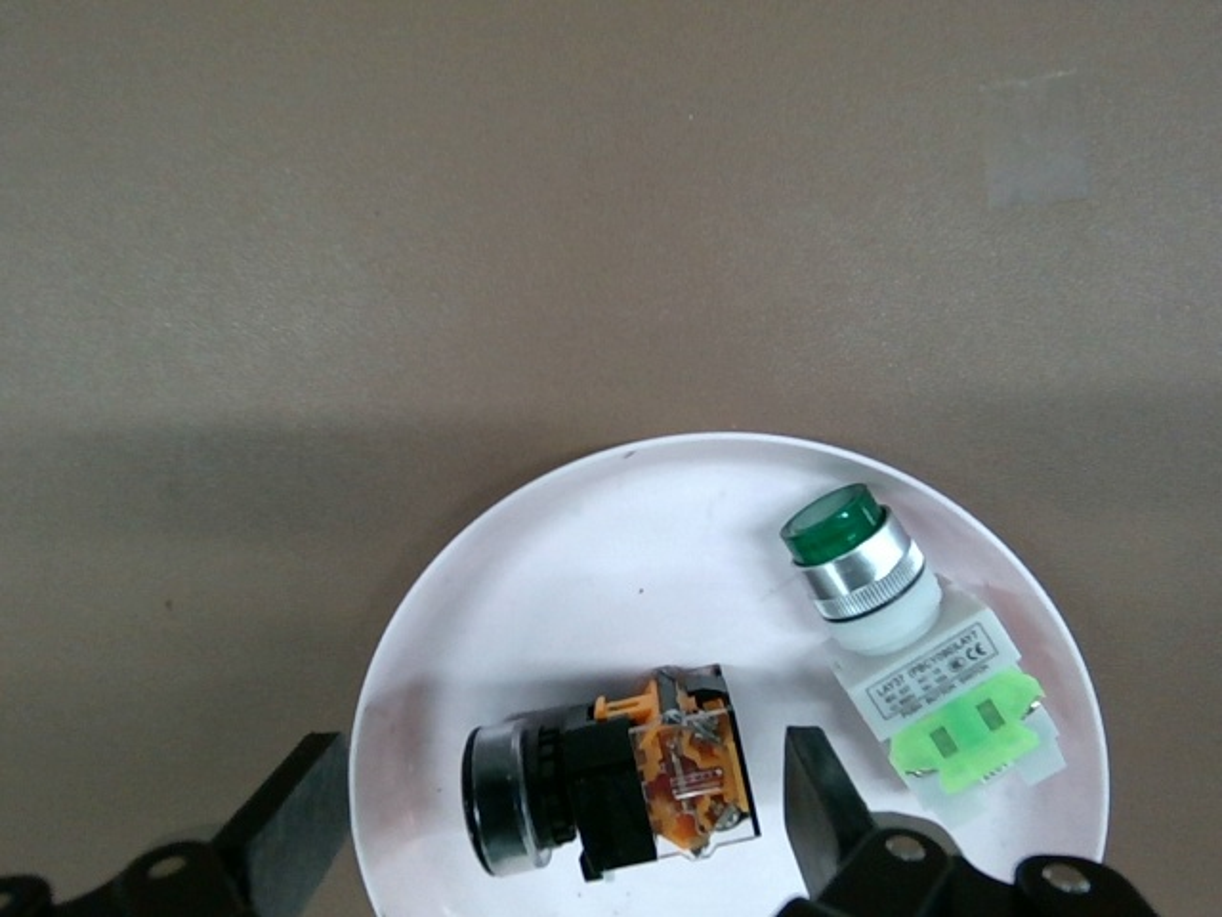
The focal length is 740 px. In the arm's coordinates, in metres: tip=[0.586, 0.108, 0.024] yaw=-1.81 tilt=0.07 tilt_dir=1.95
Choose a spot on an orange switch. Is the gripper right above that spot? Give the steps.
Orange switch: pixel (611, 774)
Where the gripper would land: (578, 716)
Offset right in the image: about 0.009 m
Offset up in the image: about -0.010 m
Image right, in the arm's axes = (cos(yaw), sin(yaw)) = (cos(-1.81), sin(-1.81)) = (-0.237, -0.972)
Image up, in the arm's axes = (-sin(yaw), cos(yaw)) = (0.972, -0.237)
Move = offset right * image right + offset up * image up = 0.009 * (-0.237, -0.972) + (-0.010) * (0.972, -0.237) = (-0.012, -0.006) m
New position = tip + move = (0.586, 0.108) + (-0.012, -0.006) = (0.574, 0.102) m
Length of the move = sqrt((-0.012)^2 + (-0.006)^2) = 0.013 m
Lined up (within 0.02 m)? 0.013 < 0.02, so yes
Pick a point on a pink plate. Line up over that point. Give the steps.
Pink plate: pixel (575, 575)
Where the gripper would land: (578, 716)
Offset right in the image: about -0.001 m
Offset up in the image: about 0.030 m
Image right, in the arm's axes = (cos(yaw), sin(yaw)) = (cos(-1.81), sin(-1.81)) = (-0.237, -0.972)
Image up, in the arm's axes = (-sin(yaw), cos(yaw)) = (0.972, -0.237)
Move = offset right * image right + offset up * image up = -0.001 * (-0.237, -0.972) + 0.030 * (0.972, -0.237) = (0.029, -0.006) m
New position = tip + move = (0.586, 0.108) + (0.029, -0.006) = (0.615, 0.102) m
Length of the move = sqrt(0.029^2 + (-0.006)^2) = 0.030 m
Already lined up (within 0.02 m)? 0.030 >= 0.02, so no
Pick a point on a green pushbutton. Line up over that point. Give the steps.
Green pushbutton: pixel (898, 640)
Where the gripper would land: (578, 716)
Offset right in the image: about 0.073 m
Offset up in the image: about 0.021 m
Image right, in the arm's axes = (cos(yaw), sin(yaw)) = (cos(-1.81), sin(-1.81)) = (-0.237, -0.972)
Image up, in the arm's axes = (-sin(yaw), cos(yaw)) = (0.972, -0.237)
Move = offset right * image right + offset up * image up = 0.073 * (-0.237, -0.972) + 0.021 * (0.972, -0.237) = (0.003, -0.076) m
New position = tip + move = (0.586, 0.108) + (0.003, -0.076) = (0.589, 0.032) m
Length of the move = sqrt(0.003^2 + (-0.076)^2) = 0.076 m
Already lined up (within 0.02 m)? 0.076 >= 0.02, so no
